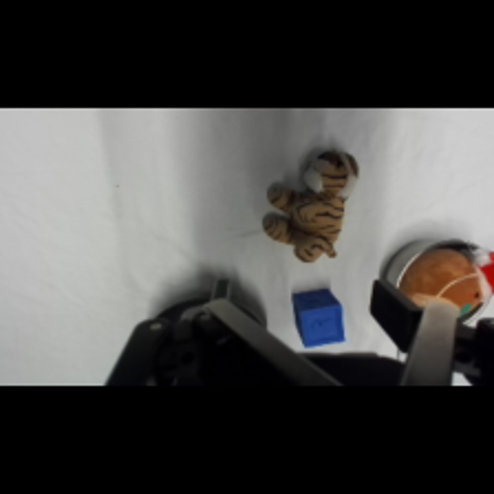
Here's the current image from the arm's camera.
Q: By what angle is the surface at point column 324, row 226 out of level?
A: Approx. 12°.
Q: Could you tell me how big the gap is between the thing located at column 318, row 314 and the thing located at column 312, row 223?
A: Approx. 0.05 metres.
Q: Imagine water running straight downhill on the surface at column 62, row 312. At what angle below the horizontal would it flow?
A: Approx. 0°.
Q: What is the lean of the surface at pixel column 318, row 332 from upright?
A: Approx. 88°.
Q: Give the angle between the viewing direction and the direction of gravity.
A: Approx. 15°.
